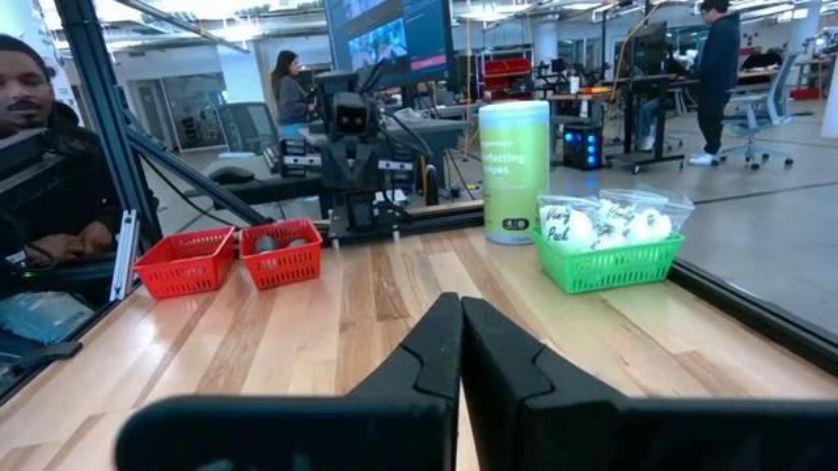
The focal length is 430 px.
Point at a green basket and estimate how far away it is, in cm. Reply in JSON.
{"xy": [585, 272], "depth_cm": 49.8}
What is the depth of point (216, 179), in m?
1.048
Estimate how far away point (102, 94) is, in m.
0.627
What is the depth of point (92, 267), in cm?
71.6
